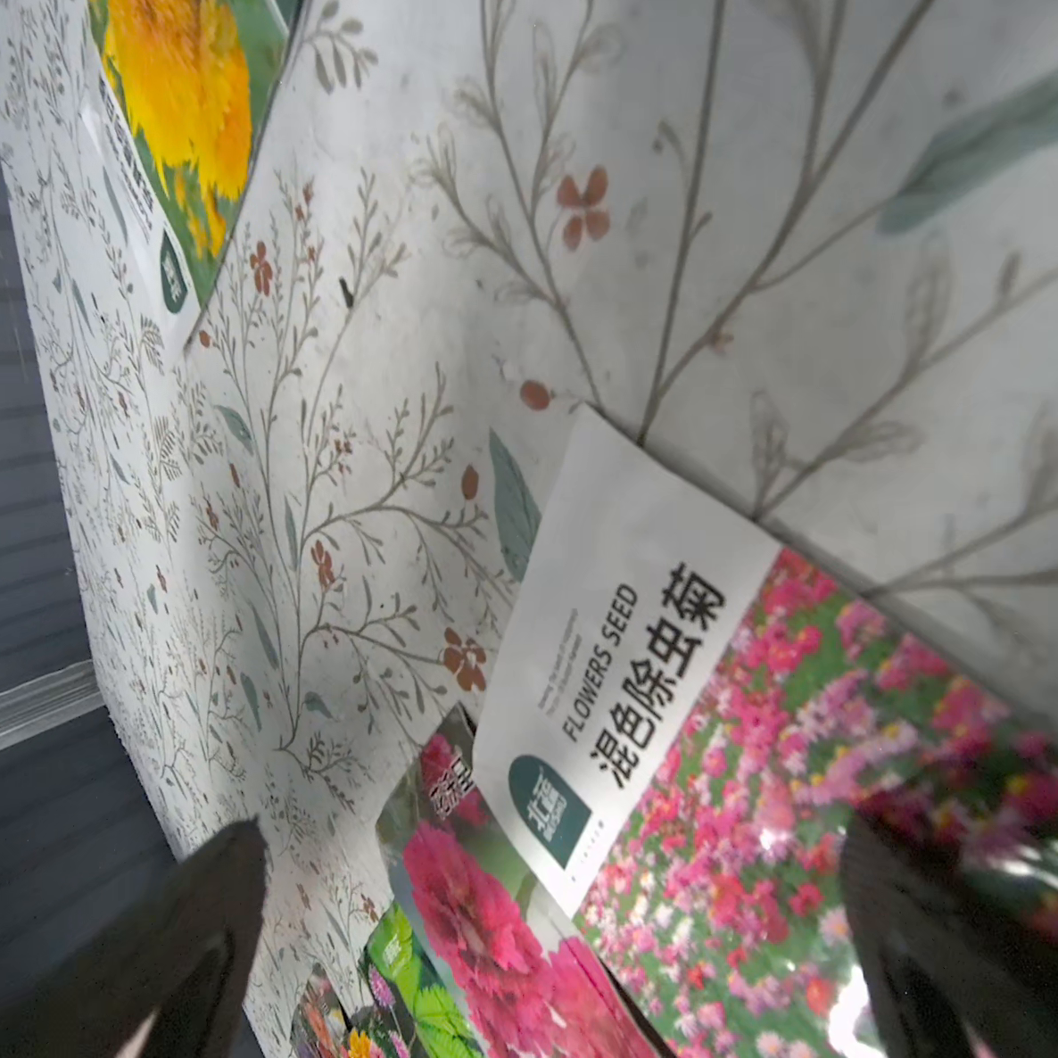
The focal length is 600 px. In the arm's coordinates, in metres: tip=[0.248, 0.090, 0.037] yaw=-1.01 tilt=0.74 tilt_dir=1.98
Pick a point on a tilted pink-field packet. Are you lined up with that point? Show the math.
Tilted pink-field packet: pixel (706, 777)
Going straight down, the gripper lands at: (677, 746)
Gap right in the picture ≈ 0.006 m
Gap up in the picture ≈ -0.003 m
Picture right, in the arm's axes = (cos(yaw), sin(yaw)) = (cos(-1.01), sin(-1.01)) = (0.532, -0.847)
Picture up, in the arm's axes = (-sin(yaw), cos(yaw)) = (0.847, 0.532)
Move = gap right × picture right + gap up × picture up = 0.006 × (0.532, -0.847) + (-0.003) × (0.847, 0.532) = (0.001, -0.007) m
Goal = tip + move = (0.248, 0.090) + (0.001, -0.007) = (0.249, 0.083) m
Length of the move = √(0.001² + (-0.007)²) = 0.007 m
Lined up (within 0.02 m)? 0.007 < 0.02, so yes
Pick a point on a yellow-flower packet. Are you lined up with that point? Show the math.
Yellow-flower packet: pixel (179, 127)
Going straight down, the gripper lands at: (677, 746)
Gap right in the picture ≈ -0.196 m
Gap up in the picture ≈ 0.122 m
Picture right, in the arm's axes = (cos(yaw), sin(yaw)) = (cos(-1.01), sin(-1.01)) = (0.532, -0.847)
Picture up, in the arm's axes = (-sin(yaw), cos(yaw)) = (0.847, 0.532)
Move = gap right × picture right + gap up × picture up = -0.196 × (0.532, -0.847) + 0.122 × (0.847, 0.532) = (-0.001, 0.231) m
Goal = tip + move = (0.248, 0.090) + (-0.001, 0.231) = (0.247, 0.321) m
Length of the move = √((-0.001)² + 0.231²) = 0.231 m
Lined up (within 0.02 m)? 0.231 ≥ 0.02, so no
